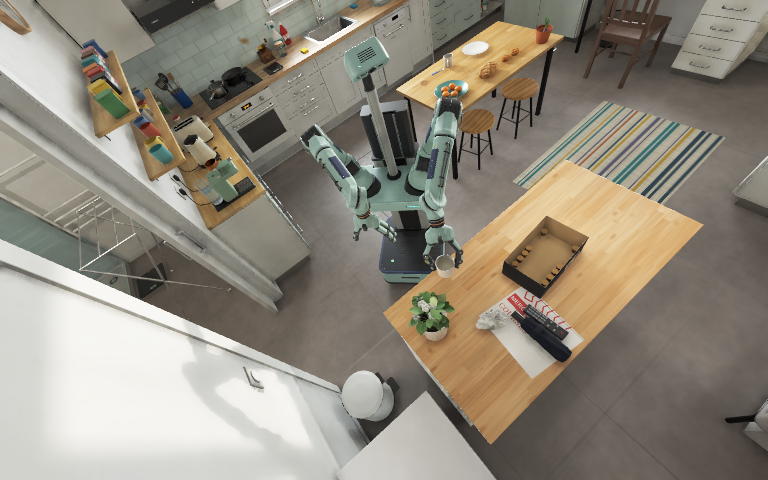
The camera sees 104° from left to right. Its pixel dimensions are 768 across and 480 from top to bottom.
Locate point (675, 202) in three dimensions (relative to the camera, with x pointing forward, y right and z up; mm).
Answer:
(2333, 2237, 288)

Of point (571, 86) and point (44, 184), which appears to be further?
point (571, 86)

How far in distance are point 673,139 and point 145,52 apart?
190.40 inches

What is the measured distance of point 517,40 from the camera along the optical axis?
106.20 inches

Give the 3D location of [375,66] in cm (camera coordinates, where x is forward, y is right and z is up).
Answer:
(123.9, -3.5, 70.7)

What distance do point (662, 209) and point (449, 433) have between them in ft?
4.50

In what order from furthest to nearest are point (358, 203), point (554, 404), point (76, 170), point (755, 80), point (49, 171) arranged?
point (755, 80) → point (49, 171) → point (554, 404) → point (76, 170) → point (358, 203)

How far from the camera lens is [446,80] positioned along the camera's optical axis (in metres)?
2.61

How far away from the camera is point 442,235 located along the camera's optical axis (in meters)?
1.18

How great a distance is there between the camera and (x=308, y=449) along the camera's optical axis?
3.844 feet

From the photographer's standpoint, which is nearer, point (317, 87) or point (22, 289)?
point (22, 289)

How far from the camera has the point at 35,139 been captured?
1167 millimetres

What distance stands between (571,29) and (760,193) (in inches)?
106.14

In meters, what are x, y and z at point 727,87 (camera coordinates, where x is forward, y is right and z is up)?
(2.819, 3.184, 1.414)

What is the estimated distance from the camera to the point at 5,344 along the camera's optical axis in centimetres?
50.3

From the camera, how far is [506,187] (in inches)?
109.41

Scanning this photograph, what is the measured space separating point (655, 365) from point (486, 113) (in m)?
2.19

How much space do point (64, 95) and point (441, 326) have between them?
2053mm

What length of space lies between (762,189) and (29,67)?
13.673 feet

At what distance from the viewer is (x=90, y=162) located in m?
1.36

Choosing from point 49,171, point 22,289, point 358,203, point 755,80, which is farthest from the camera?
point 755,80

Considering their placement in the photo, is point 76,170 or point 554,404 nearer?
point 76,170

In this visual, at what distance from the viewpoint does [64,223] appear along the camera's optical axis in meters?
2.85
